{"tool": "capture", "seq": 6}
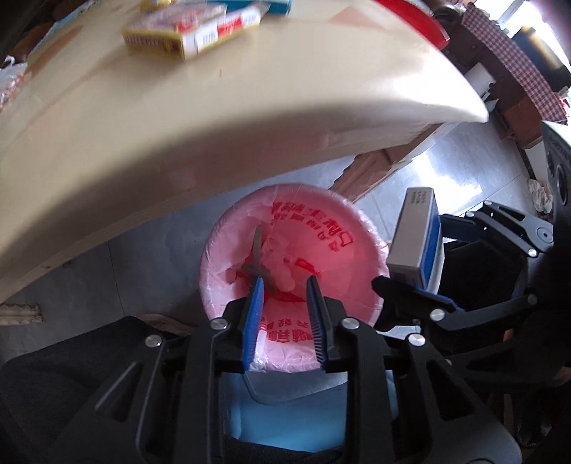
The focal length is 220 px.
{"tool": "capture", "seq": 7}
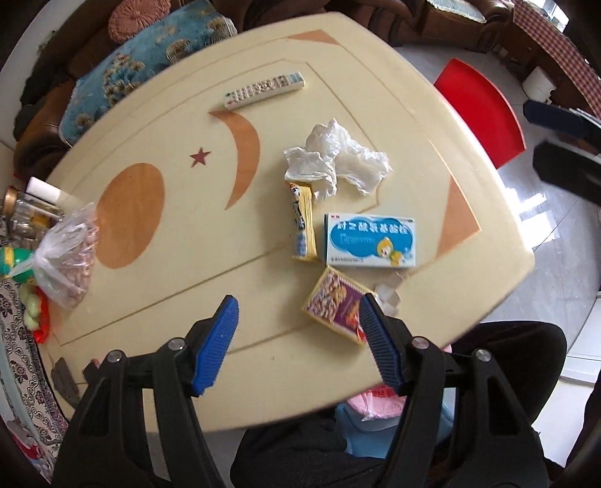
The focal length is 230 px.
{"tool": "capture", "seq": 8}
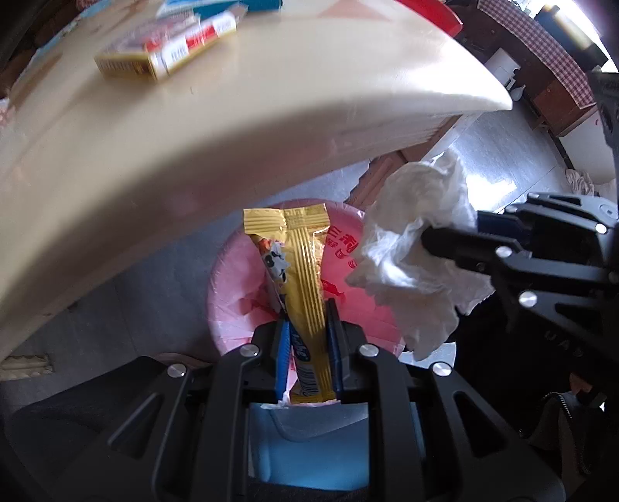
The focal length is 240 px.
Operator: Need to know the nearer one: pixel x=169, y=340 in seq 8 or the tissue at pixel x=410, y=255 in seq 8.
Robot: Between pixel x=169, y=340 in seq 8 and the tissue at pixel x=410, y=255 in seq 8, the one closer to the camera is the tissue at pixel x=410, y=255 in seq 8.
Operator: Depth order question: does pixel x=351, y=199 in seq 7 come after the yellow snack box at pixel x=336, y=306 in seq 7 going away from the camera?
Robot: yes
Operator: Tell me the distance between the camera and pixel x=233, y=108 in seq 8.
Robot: The depth at pixel x=233, y=108 in seq 8 is 9.3 cm.
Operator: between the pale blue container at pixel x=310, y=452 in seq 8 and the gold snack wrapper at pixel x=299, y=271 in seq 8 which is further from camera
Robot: From the camera's viewpoint, the farther of the pale blue container at pixel x=310, y=452 in seq 8 and the gold snack wrapper at pixel x=299, y=271 in seq 8 is the pale blue container.
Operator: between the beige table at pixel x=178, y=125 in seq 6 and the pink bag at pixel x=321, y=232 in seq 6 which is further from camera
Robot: Seen from the camera, of the beige table at pixel x=178, y=125 in seq 6 and the pink bag at pixel x=321, y=232 in seq 6 the further one is the pink bag.
